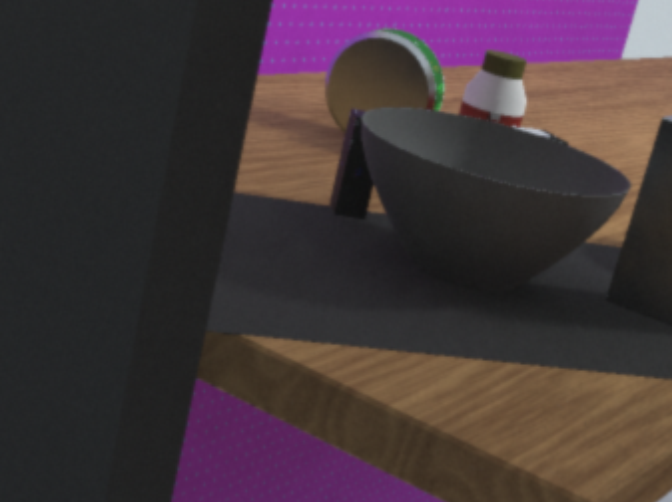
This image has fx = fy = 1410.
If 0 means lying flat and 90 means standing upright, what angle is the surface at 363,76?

About 90°

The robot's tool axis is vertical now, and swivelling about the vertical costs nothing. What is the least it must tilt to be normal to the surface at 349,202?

About 89°

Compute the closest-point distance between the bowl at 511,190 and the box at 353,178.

About 1.0 centimeters

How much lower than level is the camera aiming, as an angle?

About 17°

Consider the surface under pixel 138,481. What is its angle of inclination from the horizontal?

About 90°

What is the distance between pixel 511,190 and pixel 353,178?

About 16.0 centimeters

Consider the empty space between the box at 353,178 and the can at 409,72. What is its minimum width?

About 17.2 centimeters

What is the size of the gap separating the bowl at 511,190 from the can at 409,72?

About 17.3 centimeters

